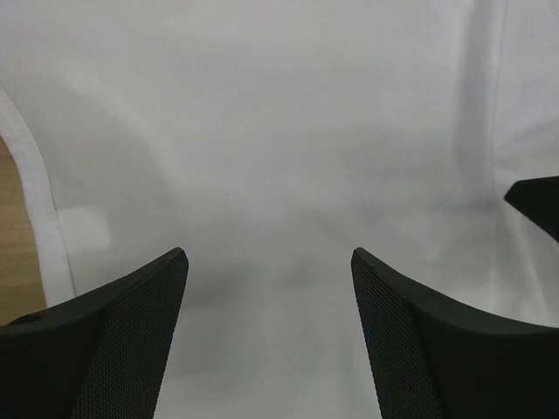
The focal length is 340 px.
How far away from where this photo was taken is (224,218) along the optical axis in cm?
21.4

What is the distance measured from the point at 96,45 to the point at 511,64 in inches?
13.10

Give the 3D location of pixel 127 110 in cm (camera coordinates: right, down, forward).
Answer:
(-9.1, -6.1, 20.0)

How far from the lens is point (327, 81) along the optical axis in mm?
243

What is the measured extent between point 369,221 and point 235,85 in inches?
5.16

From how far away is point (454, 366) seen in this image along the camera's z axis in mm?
61

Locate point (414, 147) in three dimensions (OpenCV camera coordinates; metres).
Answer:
(0.103, -0.051, 0.263)

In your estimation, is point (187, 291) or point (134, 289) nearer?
point (134, 289)

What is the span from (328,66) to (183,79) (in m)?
0.10

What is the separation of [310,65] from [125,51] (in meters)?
0.12

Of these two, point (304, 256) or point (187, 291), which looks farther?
point (304, 256)

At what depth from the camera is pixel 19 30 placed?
18.5 cm

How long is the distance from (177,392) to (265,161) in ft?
0.49

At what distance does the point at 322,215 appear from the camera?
0.24 metres

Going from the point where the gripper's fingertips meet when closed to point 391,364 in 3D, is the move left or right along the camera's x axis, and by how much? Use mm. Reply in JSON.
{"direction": "right", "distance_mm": 38}

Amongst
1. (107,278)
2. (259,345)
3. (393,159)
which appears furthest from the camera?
(393,159)

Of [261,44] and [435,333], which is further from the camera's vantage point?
[261,44]

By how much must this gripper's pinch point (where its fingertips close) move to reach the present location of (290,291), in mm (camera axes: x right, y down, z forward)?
(12, 33, 75)

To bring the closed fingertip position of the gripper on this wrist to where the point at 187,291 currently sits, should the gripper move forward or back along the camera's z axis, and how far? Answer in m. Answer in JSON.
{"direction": "forward", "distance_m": 0.055}

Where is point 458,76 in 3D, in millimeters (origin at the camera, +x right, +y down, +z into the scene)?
(147, -114, 282)

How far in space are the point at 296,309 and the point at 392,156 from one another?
0.13 m

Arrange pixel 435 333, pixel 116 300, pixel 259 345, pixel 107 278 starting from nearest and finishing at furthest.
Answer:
pixel 435 333
pixel 116 300
pixel 107 278
pixel 259 345

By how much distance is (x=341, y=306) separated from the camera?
0.23m

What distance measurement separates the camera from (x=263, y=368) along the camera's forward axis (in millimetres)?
216

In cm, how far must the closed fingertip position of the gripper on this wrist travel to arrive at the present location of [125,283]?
6.2

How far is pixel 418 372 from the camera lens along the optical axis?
0.08 meters

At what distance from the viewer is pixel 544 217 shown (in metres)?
0.17
